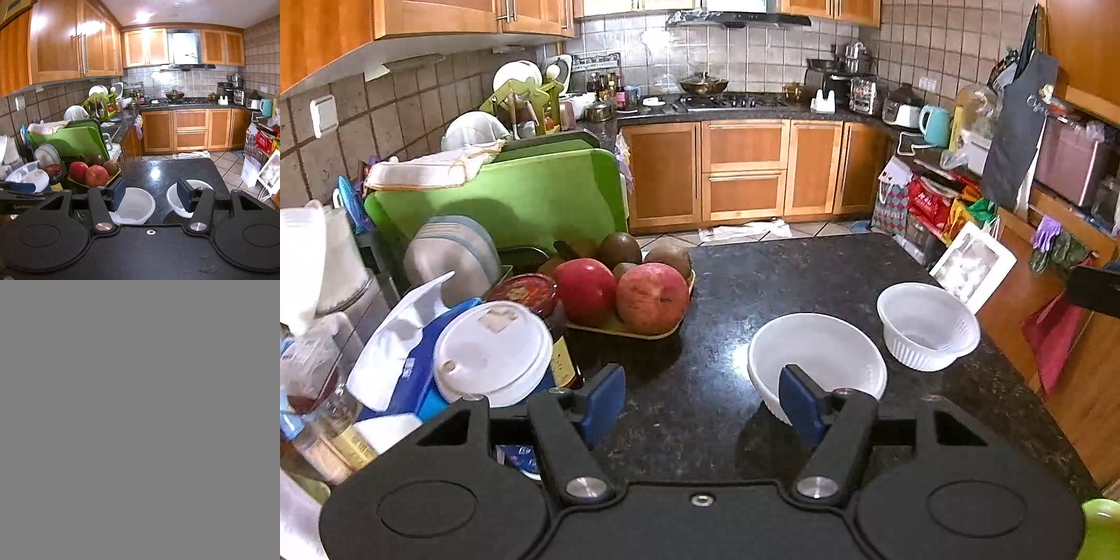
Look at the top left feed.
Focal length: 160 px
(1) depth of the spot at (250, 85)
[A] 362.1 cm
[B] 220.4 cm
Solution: B
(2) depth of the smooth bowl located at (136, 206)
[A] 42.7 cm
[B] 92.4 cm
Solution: A
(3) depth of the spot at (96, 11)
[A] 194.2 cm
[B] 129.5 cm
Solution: B
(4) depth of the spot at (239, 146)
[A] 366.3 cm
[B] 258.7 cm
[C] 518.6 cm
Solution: B
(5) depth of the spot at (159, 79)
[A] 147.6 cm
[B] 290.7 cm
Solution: B
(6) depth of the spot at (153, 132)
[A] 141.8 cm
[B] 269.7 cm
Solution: B
